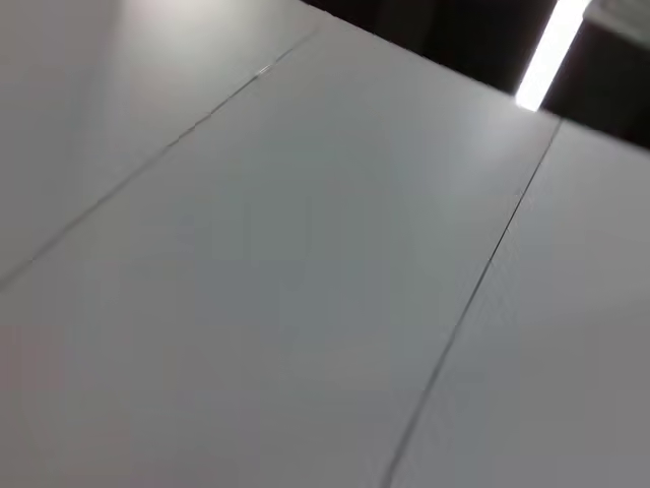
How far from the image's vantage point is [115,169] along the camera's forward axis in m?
0.692

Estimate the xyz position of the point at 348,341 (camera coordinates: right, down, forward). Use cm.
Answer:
(1.6, 9.1, 59.0)

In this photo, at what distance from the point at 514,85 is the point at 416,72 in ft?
2.786

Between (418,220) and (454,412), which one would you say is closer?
(454,412)

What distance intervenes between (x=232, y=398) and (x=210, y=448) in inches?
1.83

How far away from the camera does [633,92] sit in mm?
1574

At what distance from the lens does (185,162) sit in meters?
0.716

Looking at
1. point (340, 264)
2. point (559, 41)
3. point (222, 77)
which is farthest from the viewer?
point (559, 41)

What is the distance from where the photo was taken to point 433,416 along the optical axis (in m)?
0.552

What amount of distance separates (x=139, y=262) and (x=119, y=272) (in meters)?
0.022

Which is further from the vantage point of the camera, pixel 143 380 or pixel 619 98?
pixel 619 98

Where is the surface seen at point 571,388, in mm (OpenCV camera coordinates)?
(229, 137, 594)

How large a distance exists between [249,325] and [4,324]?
21.6 centimetres

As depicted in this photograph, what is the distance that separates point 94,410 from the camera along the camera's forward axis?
51.8cm

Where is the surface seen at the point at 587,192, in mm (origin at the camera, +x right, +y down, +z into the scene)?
(324, -68, 787)

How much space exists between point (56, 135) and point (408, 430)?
51.0 cm

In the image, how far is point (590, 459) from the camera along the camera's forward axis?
0.549 m

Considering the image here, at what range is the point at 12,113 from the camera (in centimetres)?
72.5

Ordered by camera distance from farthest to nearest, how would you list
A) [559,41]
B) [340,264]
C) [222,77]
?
[559,41] → [222,77] → [340,264]

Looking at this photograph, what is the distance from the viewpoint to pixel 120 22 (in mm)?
875

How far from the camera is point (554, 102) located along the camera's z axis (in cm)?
166.7

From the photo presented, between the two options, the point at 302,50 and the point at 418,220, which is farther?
the point at 302,50

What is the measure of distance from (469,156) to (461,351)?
0.300 m
